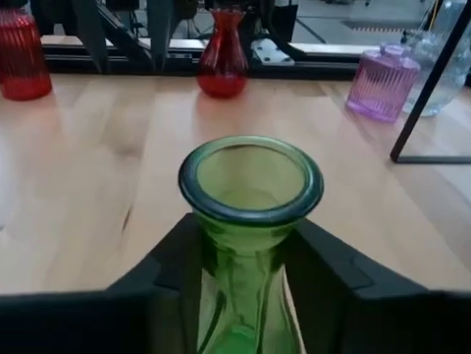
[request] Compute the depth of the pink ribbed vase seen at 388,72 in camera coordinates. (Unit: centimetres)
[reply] 35.9
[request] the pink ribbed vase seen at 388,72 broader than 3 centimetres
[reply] Yep.
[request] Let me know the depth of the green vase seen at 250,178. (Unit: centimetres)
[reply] 10.2
